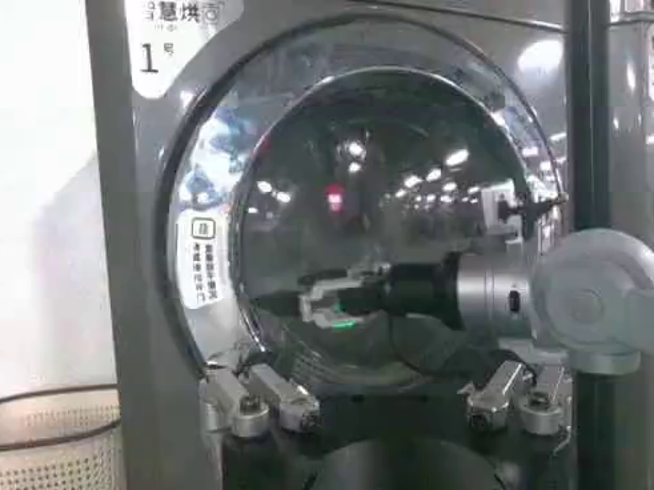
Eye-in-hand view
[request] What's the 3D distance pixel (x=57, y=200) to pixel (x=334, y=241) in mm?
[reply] Around 959 millimetres.
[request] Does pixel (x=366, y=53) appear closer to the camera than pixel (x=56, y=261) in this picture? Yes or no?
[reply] Yes.
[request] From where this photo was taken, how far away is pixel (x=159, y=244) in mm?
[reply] Around 520 millimetres.
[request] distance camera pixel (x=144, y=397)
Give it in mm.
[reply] Around 523 millimetres.
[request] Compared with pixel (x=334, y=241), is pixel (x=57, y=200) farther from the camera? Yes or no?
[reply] Yes.
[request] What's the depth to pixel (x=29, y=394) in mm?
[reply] Around 1104 millimetres.
